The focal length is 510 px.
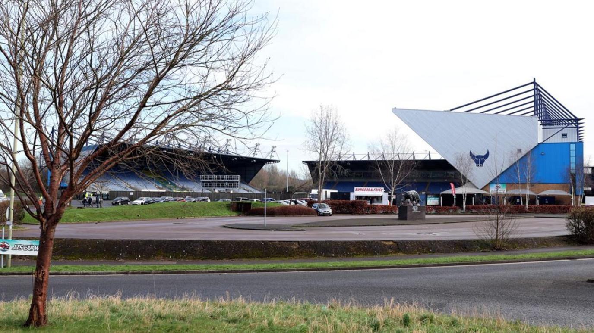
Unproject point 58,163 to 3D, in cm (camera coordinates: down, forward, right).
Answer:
(-4, 734, -341)

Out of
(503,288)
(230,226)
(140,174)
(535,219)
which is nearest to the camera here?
(140,174)

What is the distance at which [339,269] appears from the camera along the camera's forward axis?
17219 millimetres

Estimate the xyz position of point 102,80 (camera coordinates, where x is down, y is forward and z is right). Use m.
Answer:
(-1.13, 6.71, -2.55)

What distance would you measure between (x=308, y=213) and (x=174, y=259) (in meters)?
30.6

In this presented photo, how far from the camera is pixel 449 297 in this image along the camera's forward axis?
1166 cm

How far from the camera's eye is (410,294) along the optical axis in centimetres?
1206

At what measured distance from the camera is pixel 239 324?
23.9ft

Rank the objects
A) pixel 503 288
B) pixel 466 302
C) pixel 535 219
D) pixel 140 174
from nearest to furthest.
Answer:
pixel 140 174, pixel 466 302, pixel 503 288, pixel 535 219

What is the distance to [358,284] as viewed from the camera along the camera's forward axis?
13.6m

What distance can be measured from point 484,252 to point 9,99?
19.9 m

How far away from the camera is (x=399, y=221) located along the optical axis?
39.8 meters

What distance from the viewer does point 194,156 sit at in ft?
26.4

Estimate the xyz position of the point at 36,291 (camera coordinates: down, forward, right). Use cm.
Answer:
(171, 696, -353)

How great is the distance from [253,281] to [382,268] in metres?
5.04

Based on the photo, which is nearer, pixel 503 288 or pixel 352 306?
pixel 352 306

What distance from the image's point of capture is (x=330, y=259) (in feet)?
66.2

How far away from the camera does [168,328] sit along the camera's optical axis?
273 inches

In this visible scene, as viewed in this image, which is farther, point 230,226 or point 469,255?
point 230,226

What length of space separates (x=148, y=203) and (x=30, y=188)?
2367 inches

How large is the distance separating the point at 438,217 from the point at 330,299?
3784 cm

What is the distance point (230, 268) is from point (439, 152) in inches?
2566

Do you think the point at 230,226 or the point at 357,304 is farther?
the point at 230,226
